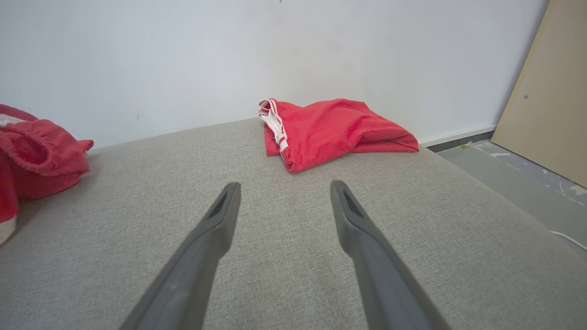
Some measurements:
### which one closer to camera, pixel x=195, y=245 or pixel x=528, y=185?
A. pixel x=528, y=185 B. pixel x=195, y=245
B.

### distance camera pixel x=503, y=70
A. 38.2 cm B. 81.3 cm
B.

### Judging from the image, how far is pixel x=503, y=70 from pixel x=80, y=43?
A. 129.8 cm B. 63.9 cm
A.

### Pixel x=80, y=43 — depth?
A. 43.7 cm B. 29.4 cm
A.

